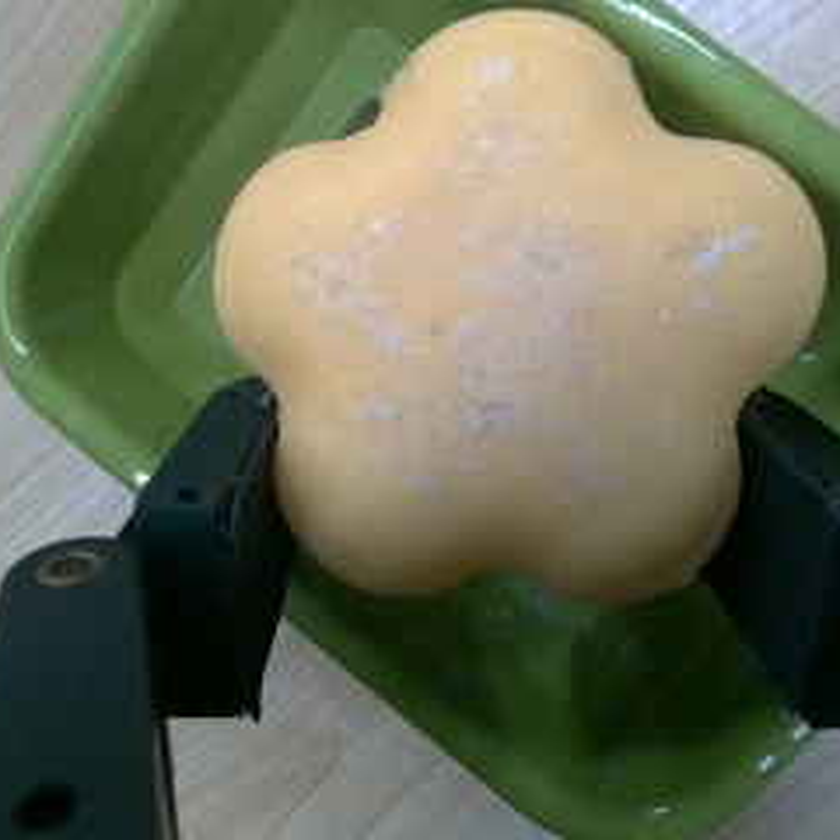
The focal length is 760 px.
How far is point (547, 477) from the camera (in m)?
0.07
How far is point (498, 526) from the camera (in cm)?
7.4
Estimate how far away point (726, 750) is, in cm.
9.9
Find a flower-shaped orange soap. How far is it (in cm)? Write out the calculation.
Pixel: (523, 271)
Edges: (273, 161), (733, 499)
Size in pixels = √((733 - 273)² + (499 - 161)²) = 571 px
Physical size ≈ 5.7 cm
Distance = focal length · physical size / size in pixels = 760 · 5.7 / 571 = 7.6 cm
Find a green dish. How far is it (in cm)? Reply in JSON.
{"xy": [603, 708], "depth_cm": 12.0}
